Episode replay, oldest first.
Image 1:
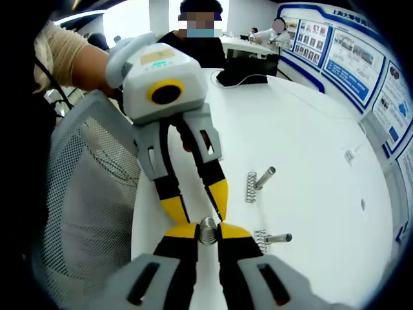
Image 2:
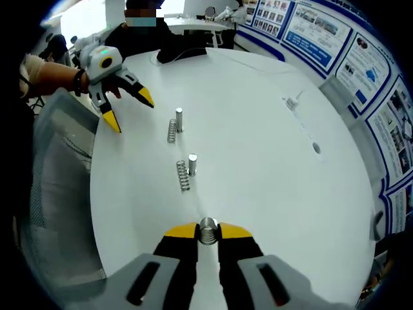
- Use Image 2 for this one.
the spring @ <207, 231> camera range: 0.10m.
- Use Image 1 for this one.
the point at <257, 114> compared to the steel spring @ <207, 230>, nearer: The steel spring @ <207, 230>.
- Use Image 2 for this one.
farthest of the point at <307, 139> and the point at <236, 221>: The point at <307, 139>.
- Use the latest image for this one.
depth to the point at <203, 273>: 0.16m.
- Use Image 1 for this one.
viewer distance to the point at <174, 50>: 0.08m.
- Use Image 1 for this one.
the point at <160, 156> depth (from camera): 0.13m.
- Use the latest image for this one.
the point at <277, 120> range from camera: 0.34m.
